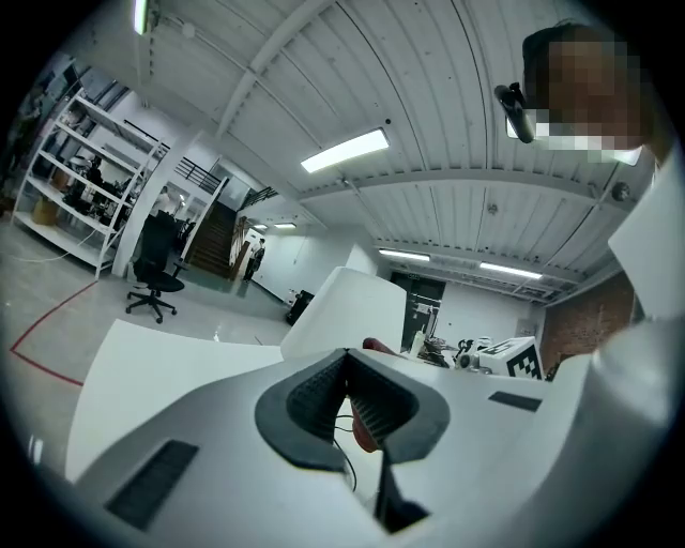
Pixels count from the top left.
which is deeper the spot at (366,174) or the spot at (465,302) The spot at (465,302), it's more distant.
Work out how far the spot at (206,182) is from the camera's viewpoint. Roughly is fine. The depth is 4.6 m.
What's the range from the camera to the spot at (298,291)? Roughly is fine. 4.1 m.
At what distance from the camera does the spot at (374,202) appear? Roughly is fine. 2.8 m.
